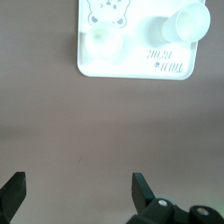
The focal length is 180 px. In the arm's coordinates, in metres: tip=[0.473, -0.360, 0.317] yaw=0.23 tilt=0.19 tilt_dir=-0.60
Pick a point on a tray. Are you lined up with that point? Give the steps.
Tray: pixel (136, 70)
Going straight down, the gripper lands at: (70, 111)
Gap right in the image ≈ 0.174 m
Gap up in the image ≈ 0.102 m
Image right, in the arm's axes = (cos(yaw), sin(yaw)) = (cos(0.23), sin(0.23)) = (0.974, 0.228)
Image up, in the arm's axes = (-sin(yaw), cos(yaw)) = (-0.228, 0.974)
Move = gap right × image right + gap up × image up = 0.174 × (0.974, 0.228) + 0.102 × (-0.228, 0.974) = (0.146, 0.139) m
Goal = tip + move = (0.473, -0.360) + (0.146, 0.139) = (0.619, -0.221) m
Distance to move = √(0.146² + 0.139²) = 0.202 m
Lined up (within 0.02 m)? 0.202 ≥ 0.02, so no
